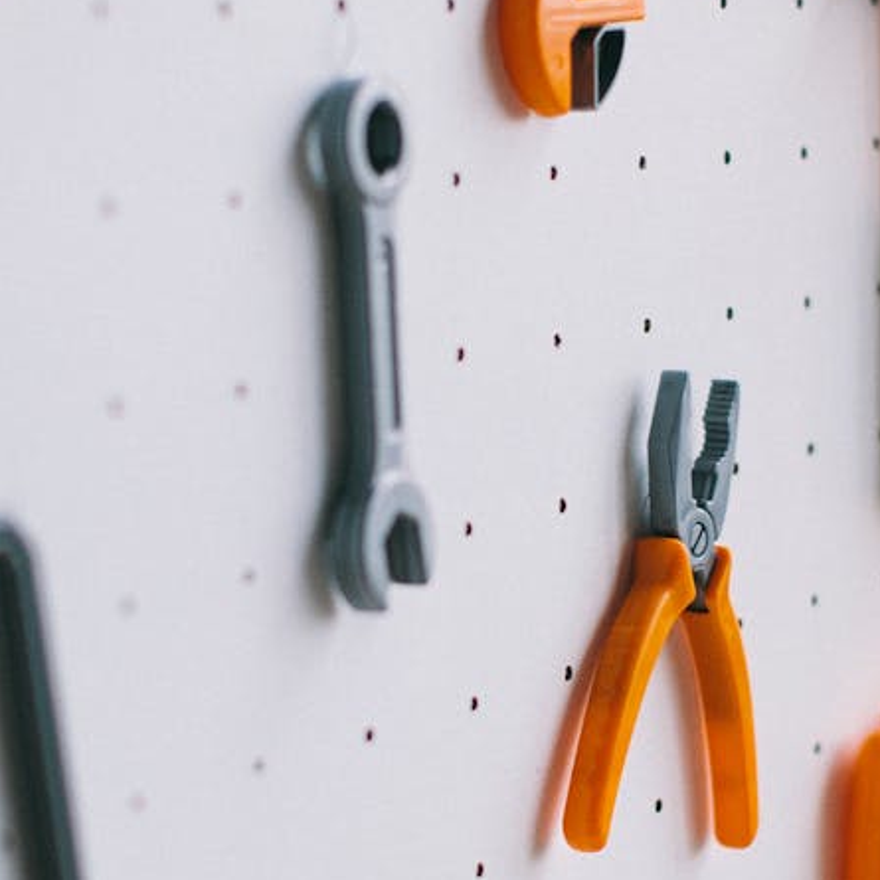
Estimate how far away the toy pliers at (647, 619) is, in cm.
81.3
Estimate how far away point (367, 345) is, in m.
0.675
